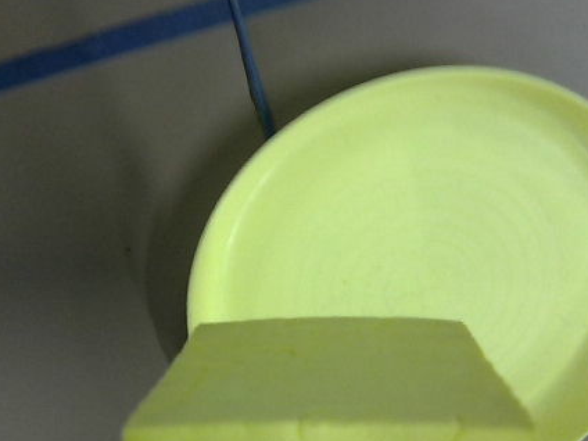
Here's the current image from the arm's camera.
**How far apart, point to point, are the round yellow plate at (x=455, y=240) and point (x=35, y=65)?**
About 17.8 cm, straight-line.

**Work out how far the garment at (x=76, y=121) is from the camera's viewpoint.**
No garment in view, so I can't say.

**Is it more than 20 cm from the camera to point (x=511, y=121)? Yes or no?**
yes

**Is the camera more than 14 cm away from point (x=326, y=52)? Yes or no?**
yes

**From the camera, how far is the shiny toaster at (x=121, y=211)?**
No shiny toaster in view, so I can't say.

